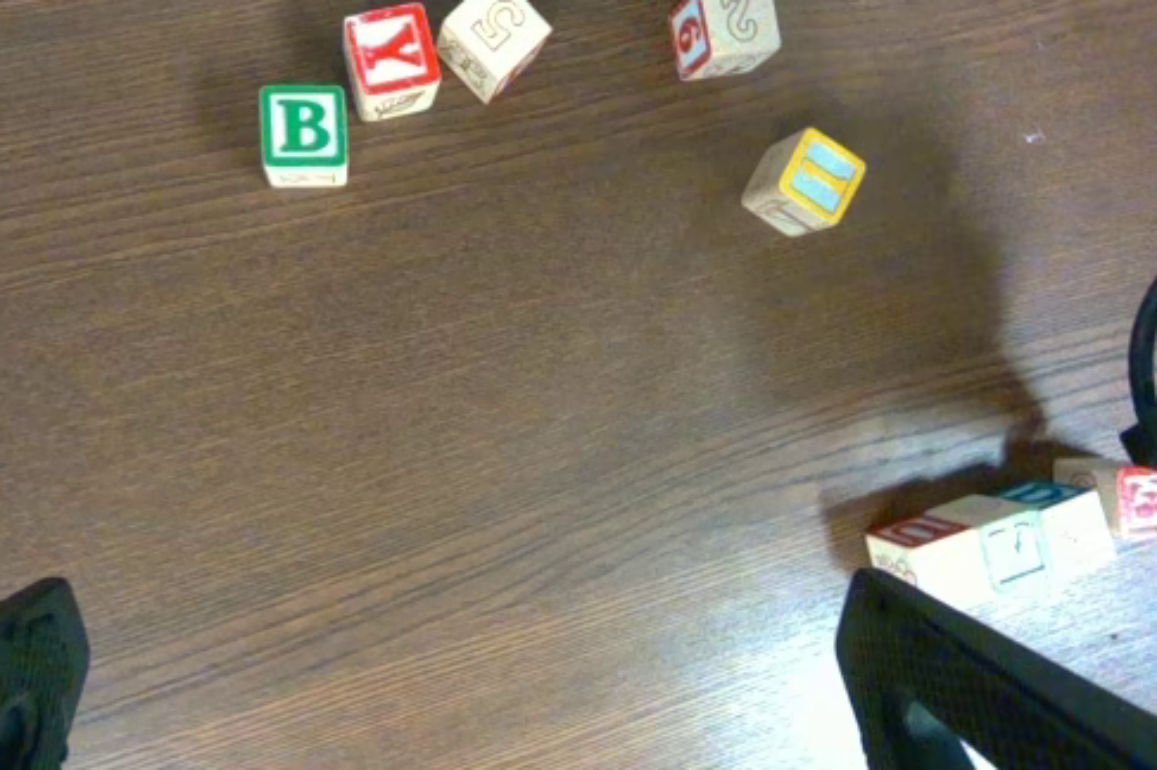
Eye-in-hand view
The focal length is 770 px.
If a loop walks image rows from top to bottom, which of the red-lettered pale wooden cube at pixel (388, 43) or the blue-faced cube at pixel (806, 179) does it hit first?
the red-lettered pale wooden cube
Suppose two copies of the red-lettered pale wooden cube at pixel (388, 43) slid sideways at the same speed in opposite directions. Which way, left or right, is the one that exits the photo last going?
right
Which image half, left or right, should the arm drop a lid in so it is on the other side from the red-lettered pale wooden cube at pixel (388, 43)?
right
